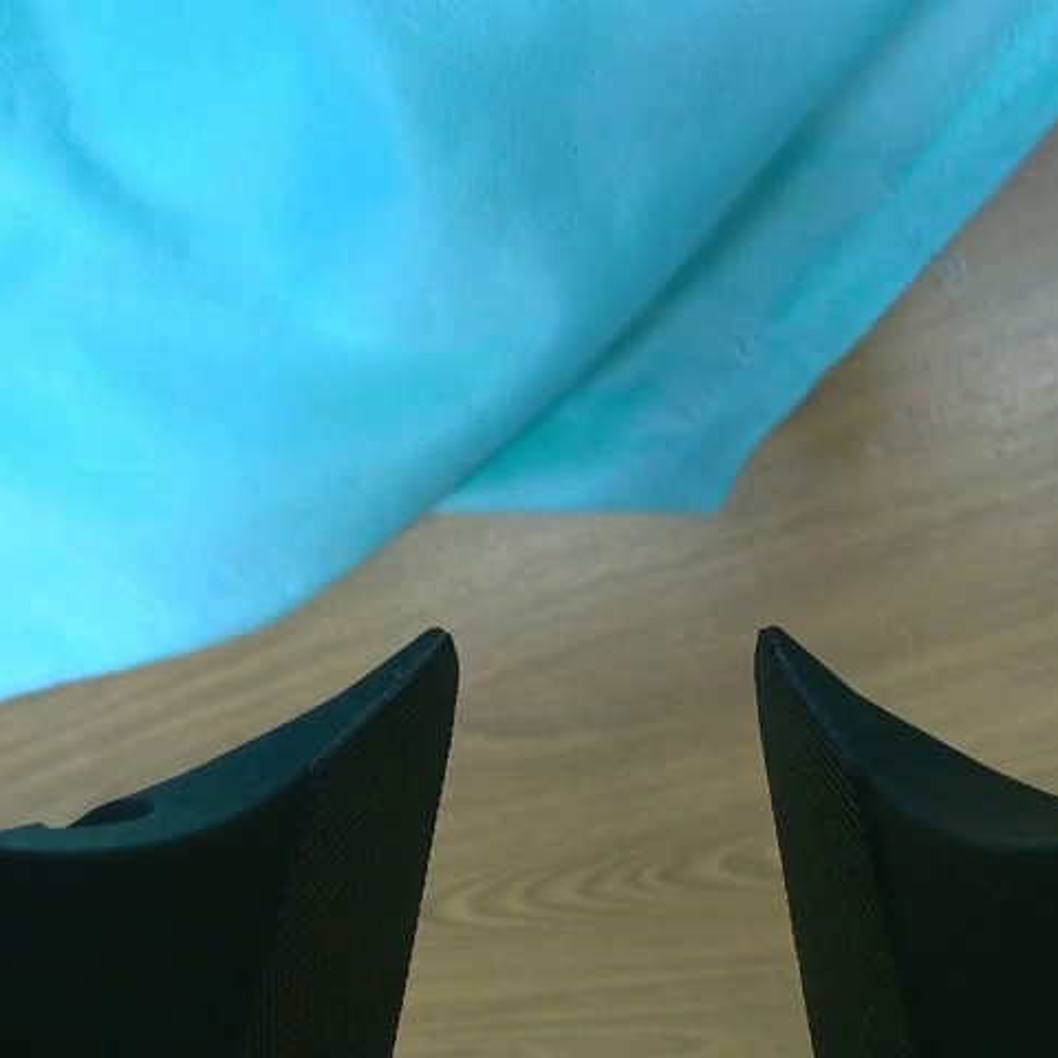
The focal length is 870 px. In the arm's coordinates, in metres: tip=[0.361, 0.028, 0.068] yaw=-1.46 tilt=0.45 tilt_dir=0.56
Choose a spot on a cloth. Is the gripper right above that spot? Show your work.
Cloth: pixel (294, 274)
Spot straight below the gripper: (656, 519)
Offset right in the image ~ -0.060 m
Offset up in the image ~ 0.058 m
Image right, in the arm's axes = (cos(yaw), sin(yaw)) = (cos(-1.46), sin(-1.46)) = (0.111, -0.994)
Image up, in the arm's axes = (-sin(yaw), cos(yaw)) = (0.994, 0.111)
Move = offset right * image right + offset up * image up = -0.060 * (0.111, -0.994) + 0.058 * (0.994, 0.111) = (0.051, 0.066) m
New position = tip + move = (0.361, 0.028) + (0.051, 0.066) = (0.412, 0.094) m
Length of the move = sqrt(0.051**2 + 0.066**2) = 0.083 m
Lined up (within 0.02 m)? 0.083 >= 0.02, so no
